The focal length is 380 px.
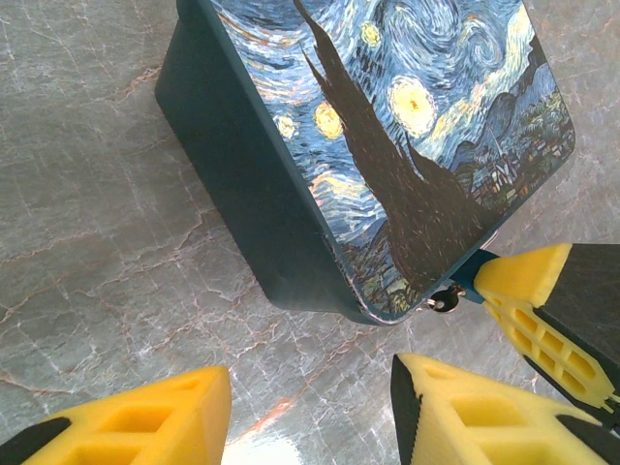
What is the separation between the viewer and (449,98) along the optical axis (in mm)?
151

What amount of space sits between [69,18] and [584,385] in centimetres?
25.0

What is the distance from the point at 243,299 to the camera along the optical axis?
17.5cm

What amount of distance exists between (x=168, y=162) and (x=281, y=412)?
0.125 metres

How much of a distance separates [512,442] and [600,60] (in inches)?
20.31

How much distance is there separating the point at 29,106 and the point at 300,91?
0.353ft

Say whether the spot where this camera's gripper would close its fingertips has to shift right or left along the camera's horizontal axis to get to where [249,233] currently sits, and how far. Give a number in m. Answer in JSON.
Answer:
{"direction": "left", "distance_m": 0.024}

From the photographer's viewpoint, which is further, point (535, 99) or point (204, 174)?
point (535, 99)

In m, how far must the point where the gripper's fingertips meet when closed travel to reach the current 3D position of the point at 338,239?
0.040

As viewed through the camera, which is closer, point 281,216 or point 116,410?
point 116,410

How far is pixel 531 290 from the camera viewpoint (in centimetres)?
14.9

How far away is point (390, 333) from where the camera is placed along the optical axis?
0.707 ft

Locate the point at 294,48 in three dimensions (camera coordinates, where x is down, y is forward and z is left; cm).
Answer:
(-5.7, 11.6, 0.3)

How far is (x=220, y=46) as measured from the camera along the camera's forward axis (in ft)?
0.349

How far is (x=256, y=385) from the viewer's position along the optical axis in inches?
6.79

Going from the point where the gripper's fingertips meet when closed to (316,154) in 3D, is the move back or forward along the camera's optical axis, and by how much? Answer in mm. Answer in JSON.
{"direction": "forward", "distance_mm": 22}

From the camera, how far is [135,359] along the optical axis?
0.149 m

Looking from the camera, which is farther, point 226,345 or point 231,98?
point 226,345

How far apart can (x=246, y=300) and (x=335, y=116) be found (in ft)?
0.312

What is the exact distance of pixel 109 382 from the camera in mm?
144

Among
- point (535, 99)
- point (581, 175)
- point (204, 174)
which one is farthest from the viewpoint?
point (581, 175)

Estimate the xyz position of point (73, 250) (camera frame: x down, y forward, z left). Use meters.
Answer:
(0.006, 0.144, 0.088)

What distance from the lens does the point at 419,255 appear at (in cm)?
13.1

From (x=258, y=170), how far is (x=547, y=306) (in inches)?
4.65

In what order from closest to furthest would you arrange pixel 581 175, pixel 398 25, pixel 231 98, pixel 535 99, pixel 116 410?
pixel 116 410
pixel 231 98
pixel 398 25
pixel 535 99
pixel 581 175

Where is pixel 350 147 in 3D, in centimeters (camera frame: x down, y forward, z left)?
(-2.7, 12.2, -1.4)

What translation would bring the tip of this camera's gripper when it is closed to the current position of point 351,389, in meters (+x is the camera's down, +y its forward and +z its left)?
(0.047, 0.104, -0.023)
